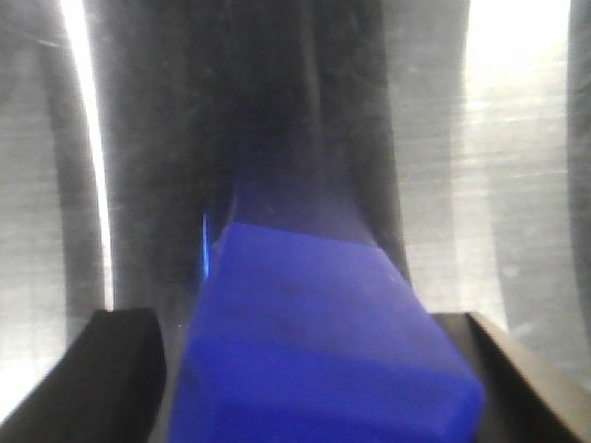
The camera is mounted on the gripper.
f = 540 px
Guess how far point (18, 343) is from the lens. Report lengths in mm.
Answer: About 141 mm.
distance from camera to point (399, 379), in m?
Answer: About 0.074 m.
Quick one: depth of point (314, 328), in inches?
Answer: About 3.3 in.
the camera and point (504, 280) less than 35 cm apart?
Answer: Yes.
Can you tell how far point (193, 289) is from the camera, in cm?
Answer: About 14.2 cm.
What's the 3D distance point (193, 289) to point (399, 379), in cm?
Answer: About 7.9 cm.
